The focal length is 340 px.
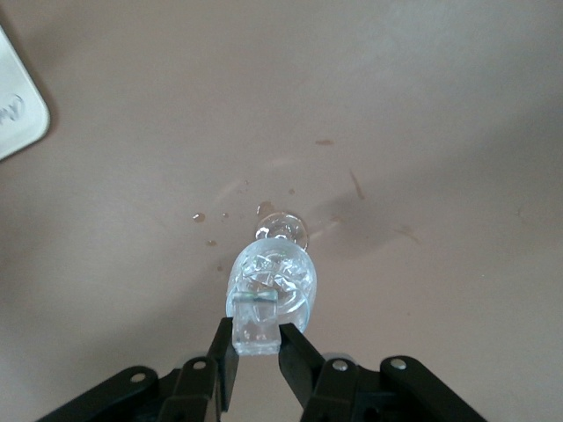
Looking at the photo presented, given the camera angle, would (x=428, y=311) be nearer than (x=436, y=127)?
No

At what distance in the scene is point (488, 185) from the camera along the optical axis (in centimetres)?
42.1

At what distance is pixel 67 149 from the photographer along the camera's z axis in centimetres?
44.7

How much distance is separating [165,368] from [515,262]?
51.5 centimetres

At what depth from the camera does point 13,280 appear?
19.50 inches

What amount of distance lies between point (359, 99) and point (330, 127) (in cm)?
4.7

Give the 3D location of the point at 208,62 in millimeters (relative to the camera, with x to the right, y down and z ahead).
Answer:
(-92, -182, 412)

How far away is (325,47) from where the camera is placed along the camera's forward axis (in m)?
0.399

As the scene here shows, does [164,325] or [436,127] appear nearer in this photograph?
[436,127]

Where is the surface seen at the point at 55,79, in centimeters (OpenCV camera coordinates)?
(-28.9, -16.9, 42.7)

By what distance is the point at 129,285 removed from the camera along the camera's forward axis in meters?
0.484

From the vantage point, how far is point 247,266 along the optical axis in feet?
0.583

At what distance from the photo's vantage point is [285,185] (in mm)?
438

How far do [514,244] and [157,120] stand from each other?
1.591 ft

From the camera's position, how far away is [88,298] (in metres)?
0.494

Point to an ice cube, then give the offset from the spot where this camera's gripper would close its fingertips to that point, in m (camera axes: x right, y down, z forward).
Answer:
(255, 324), offset (-0.001, -0.012, -0.019)

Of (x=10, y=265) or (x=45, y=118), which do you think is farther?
(x=10, y=265)

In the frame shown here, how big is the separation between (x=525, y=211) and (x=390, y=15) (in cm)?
29.2
